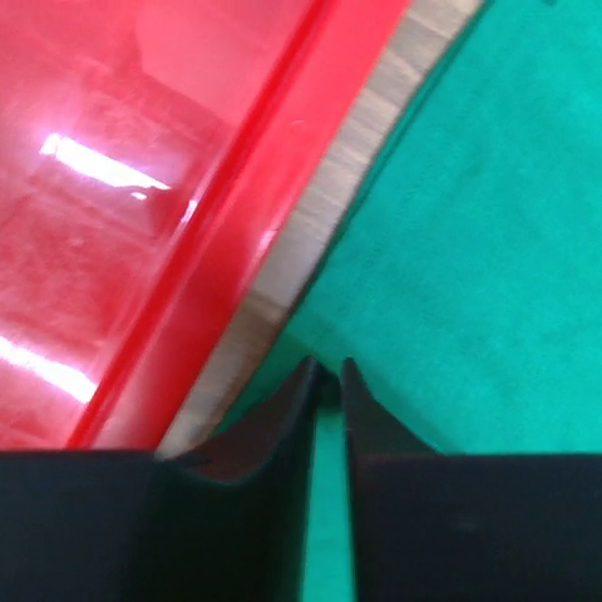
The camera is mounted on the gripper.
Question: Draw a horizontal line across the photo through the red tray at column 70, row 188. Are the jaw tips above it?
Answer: nope

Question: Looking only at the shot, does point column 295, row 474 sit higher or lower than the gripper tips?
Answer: lower

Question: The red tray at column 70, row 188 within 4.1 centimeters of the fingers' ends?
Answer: nope

